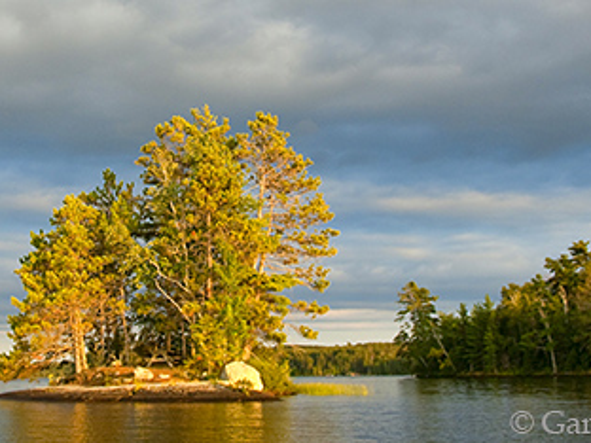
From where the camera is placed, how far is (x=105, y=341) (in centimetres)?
6253

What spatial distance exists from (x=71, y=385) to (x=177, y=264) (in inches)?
465

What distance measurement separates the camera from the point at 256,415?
129 ft

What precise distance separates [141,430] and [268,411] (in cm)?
1157

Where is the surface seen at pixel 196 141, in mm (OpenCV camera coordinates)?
(-7290, -5892, 60581)

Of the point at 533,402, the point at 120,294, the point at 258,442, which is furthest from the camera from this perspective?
the point at 120,294

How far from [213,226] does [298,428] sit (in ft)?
87.1

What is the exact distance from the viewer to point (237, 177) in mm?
59048

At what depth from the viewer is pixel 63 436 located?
96.8ft

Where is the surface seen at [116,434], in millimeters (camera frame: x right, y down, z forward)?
(-6555, 7837, 29995)

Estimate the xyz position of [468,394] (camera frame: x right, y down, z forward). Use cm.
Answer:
(1245, 1266, 6328)

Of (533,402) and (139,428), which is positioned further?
(533,402)

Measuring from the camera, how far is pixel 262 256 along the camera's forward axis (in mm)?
60647

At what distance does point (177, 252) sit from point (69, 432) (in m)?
27.9

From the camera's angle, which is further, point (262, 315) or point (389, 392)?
point (389, 392)

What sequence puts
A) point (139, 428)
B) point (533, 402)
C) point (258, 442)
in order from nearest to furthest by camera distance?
point (258, 442), point (139, 428), point (533, 402)

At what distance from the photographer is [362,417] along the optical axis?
39689 millimetres

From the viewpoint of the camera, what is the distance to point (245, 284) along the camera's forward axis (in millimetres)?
57779

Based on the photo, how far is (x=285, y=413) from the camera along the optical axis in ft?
134

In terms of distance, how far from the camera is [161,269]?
59.3 metres

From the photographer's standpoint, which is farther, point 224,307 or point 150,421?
point 224,307

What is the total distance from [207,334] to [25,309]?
12.8 metres

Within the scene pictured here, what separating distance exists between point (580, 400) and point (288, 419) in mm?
20879
